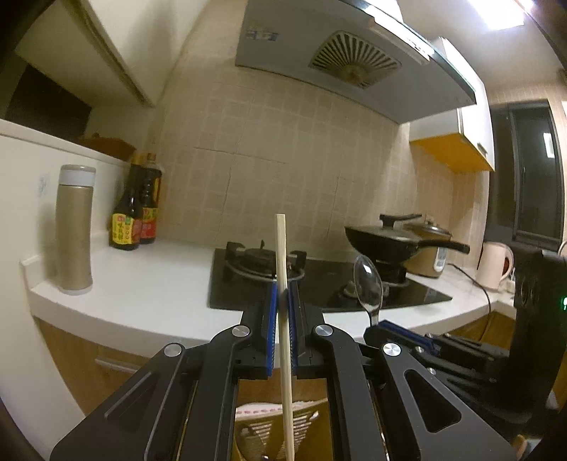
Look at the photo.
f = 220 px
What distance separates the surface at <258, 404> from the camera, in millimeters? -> 272
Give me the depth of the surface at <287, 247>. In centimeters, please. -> 88.6
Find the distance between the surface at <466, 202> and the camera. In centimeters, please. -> 104.9
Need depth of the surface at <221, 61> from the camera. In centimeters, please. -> 67.3
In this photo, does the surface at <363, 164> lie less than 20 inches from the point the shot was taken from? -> No.
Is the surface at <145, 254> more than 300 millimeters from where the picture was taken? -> Yes.
